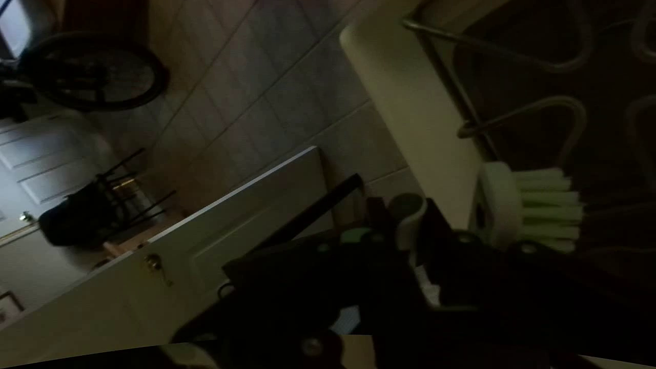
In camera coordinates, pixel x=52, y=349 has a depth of 1.087 meters.
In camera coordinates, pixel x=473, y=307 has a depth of 0.101 meters.
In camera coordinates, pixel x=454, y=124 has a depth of 0.339 meters.
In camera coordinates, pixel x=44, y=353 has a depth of 1.073 meters.
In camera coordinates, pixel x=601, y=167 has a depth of 0.281 meters.
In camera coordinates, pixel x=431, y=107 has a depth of 0.346 meters.
